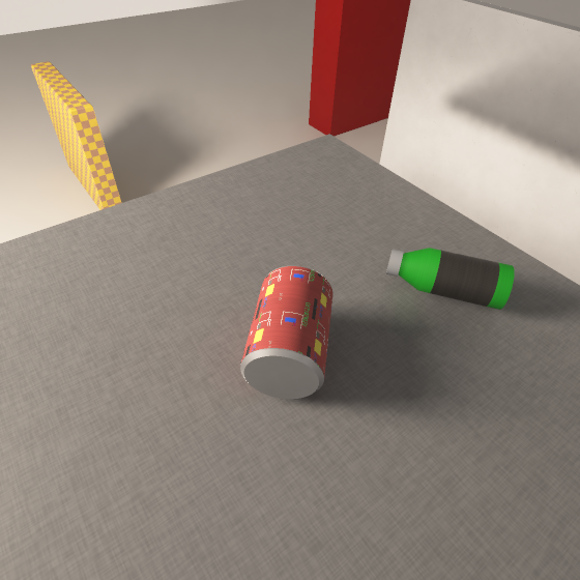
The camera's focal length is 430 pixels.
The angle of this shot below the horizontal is 46 deg.
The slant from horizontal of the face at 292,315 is 4 deg.
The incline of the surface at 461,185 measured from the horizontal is 90 deg.
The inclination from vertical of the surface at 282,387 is 0 deg.
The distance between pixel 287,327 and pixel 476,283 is 22.6 cm.
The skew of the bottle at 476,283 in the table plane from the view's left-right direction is 18 deg.
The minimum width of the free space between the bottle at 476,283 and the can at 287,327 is 8.7 cm.
